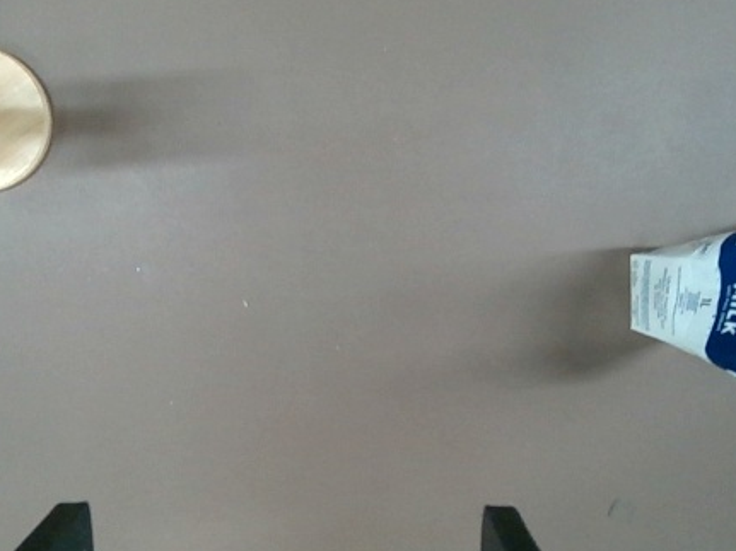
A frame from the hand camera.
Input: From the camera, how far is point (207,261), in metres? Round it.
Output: 0.59
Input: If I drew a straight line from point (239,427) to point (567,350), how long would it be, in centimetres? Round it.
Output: 32
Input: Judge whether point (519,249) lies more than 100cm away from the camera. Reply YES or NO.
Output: NO
